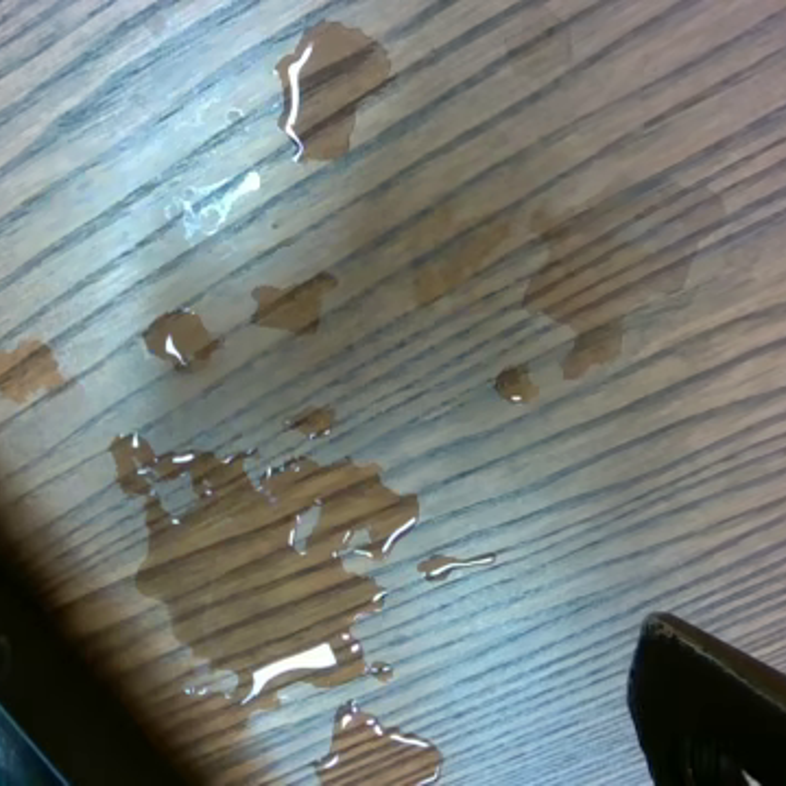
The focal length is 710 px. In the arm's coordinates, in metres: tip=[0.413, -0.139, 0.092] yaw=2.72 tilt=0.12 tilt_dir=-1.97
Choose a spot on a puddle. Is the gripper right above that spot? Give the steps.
Puddle: at (335, 68)
Spot straight below the gripper: (291, 408)
Offset right in the picture ≈ 0.010 m
Offset up in the picture ≈ 0.083 m
Picture right, in the arm's axes = (cos(yaw), sin(yaw)) = (cos(2.72), sin(2.72)) = (-0.912, 0.409)
Picture up, in the arm's axes = (-sin(yaw), cos(yaw)) = (-0.409, -0.912)
Move = offset right × picture right + offset up × picture up = 0.010 × (-0.912, 0.409) + 0.083 × (-0.409, -0.912) = (-0.043, -0.072) m
Goal = tip + move = (0.413, -0.139) + (-0.043, -0.072) = (0.370, -0.211) m
Length of the move = √((-0.043)² + (-0.072)²) = 0.084 m
Lined up (within 0.02 m)? 0.084 ≥ 0.02, so no
